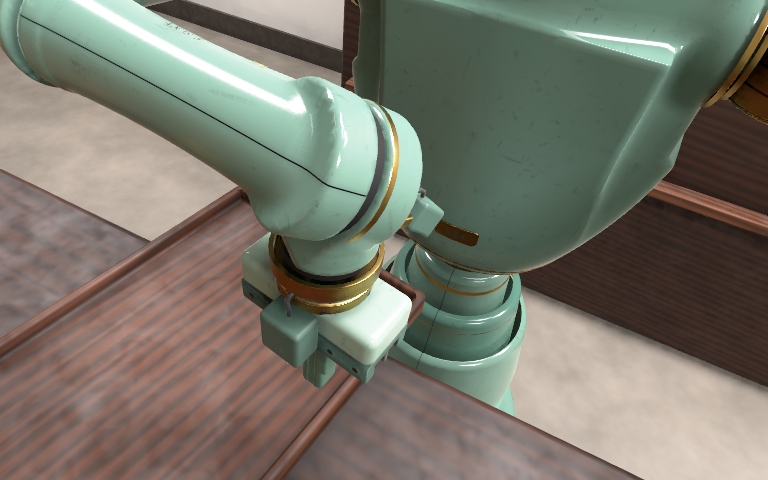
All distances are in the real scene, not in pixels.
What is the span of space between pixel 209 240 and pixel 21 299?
0.217 m

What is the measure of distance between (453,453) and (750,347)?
1394 mm

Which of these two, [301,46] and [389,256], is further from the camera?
[301,46]

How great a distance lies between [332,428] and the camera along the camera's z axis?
0.498 metres

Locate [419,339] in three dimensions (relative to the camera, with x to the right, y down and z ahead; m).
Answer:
(0.064, 0.180, 0.881)

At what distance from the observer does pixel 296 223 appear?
22.0cm

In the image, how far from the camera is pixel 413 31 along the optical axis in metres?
0.491

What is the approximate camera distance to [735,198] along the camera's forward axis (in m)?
1.197

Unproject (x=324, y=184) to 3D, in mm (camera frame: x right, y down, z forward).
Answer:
(-26, -24, 209)

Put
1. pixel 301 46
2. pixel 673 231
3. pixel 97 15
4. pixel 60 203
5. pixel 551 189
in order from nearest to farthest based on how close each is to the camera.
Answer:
pixel 97 15 → pixel 551 189 → pixel 60 203 → pixel 673 231 → pixel 301 46

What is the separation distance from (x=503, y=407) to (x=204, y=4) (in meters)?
2.890

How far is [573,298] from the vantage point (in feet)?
5.341

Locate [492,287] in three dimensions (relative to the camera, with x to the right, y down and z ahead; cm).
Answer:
(18.3, 8.0, 82.3)

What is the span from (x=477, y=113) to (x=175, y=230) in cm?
40.1

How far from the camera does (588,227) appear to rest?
0.580 meters

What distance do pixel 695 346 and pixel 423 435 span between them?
1396 millimetres

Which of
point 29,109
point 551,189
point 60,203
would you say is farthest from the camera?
point 29,109

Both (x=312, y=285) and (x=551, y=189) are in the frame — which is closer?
(x=312, y=285)

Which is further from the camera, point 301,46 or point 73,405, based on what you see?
point 301,46

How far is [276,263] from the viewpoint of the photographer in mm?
278

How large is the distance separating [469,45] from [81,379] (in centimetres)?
51.1

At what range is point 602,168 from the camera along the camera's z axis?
0.510 meters

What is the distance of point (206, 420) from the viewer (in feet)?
1.571
